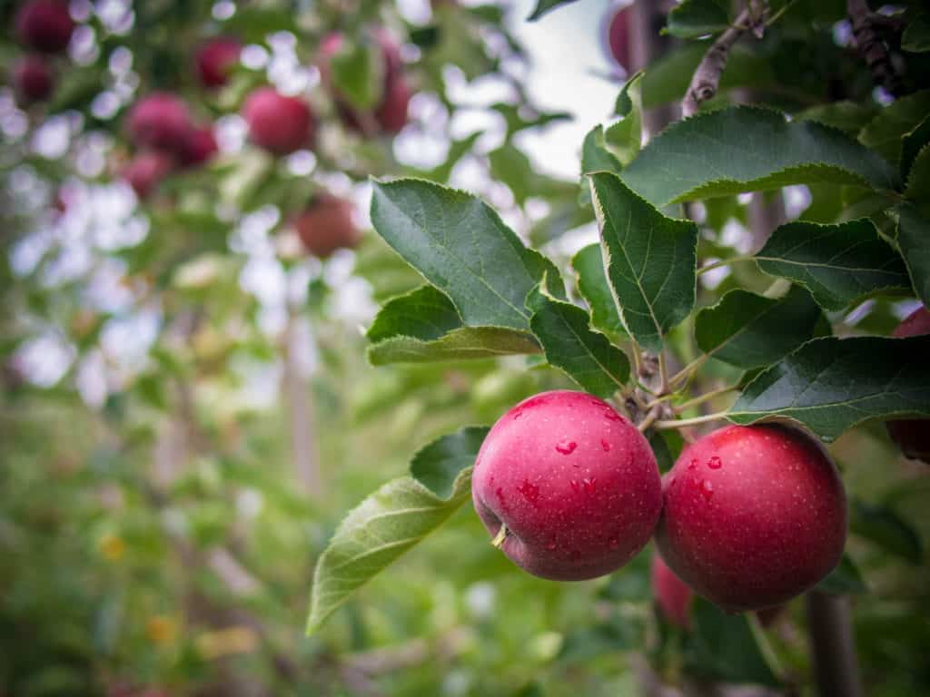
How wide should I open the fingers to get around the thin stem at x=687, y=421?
0.2 cm
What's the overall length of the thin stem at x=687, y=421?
3.0 cm
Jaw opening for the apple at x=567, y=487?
6.9 cm
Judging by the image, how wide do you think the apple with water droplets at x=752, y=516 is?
7.1 cm
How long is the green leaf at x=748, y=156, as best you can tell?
9.8 cm
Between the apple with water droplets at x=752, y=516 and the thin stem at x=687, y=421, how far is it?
4.8 cm
